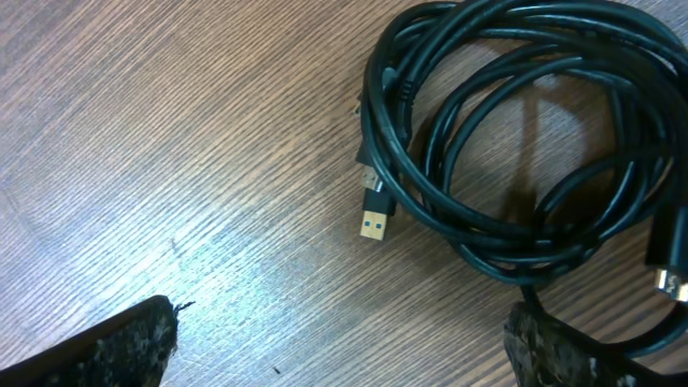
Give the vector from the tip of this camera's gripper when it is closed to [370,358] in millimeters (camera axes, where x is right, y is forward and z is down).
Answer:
(14, 75, 47)

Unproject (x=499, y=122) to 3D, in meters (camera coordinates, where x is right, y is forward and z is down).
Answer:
(0.073, 0.164, -0.034)

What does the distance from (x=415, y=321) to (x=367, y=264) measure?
0.036 meters

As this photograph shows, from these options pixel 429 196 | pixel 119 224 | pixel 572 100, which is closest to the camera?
pixel 429 196

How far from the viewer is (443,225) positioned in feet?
0.457

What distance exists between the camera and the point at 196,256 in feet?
0.600

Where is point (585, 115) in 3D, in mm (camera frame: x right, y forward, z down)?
(111, 159, -36)

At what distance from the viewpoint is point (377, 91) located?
137 mm

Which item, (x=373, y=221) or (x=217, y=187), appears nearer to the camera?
(x=373, y=221)

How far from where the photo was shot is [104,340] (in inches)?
2.68

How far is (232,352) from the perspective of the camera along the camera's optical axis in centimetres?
17.9

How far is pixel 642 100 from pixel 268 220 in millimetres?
175

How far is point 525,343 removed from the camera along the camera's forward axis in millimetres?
87

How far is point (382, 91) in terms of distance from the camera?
0.138 metres

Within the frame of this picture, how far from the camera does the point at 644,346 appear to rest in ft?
0.451

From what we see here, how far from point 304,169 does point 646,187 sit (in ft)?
0.484

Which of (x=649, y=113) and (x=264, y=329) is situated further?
(x=264, y=329)

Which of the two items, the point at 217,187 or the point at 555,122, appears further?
the point at 217,187

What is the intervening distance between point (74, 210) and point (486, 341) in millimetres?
228

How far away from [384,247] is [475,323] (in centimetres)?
5.6

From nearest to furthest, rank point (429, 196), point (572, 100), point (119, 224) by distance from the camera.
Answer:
point (429, 196), point (572, 100), point (119, 224)

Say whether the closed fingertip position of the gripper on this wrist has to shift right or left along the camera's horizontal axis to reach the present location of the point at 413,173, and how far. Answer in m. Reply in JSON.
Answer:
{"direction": "right", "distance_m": 0.027}

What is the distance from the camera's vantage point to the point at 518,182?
0.534ft

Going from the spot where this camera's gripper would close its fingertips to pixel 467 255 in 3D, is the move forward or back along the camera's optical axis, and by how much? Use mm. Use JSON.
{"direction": "forward", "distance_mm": 51}

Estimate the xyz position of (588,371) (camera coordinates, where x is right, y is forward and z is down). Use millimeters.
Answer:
(46, 66, 34)

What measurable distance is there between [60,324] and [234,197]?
12.5 cm

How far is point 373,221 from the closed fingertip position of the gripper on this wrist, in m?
0.061
